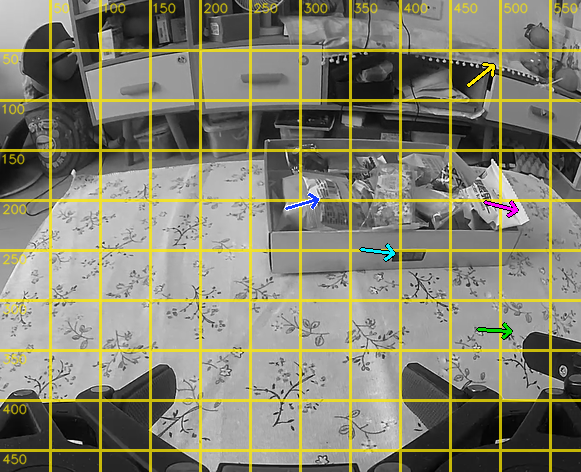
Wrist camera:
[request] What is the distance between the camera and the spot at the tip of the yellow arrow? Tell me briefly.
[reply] About 949 millimeters from the camera.
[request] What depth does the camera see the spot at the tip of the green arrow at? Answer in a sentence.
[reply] The depth is 266 millimeters.
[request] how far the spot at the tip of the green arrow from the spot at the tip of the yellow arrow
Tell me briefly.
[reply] Looks like 1064 millimeters.
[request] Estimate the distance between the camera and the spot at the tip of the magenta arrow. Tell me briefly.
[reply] 285 millimeters from the camera.
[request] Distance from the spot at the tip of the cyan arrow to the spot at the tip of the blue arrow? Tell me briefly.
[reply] Around 84 millimeters, point to point.
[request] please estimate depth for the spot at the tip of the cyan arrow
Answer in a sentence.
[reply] It's 313 millimeters away.
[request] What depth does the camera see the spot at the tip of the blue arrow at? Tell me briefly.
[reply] Approximately 313 millimeters.
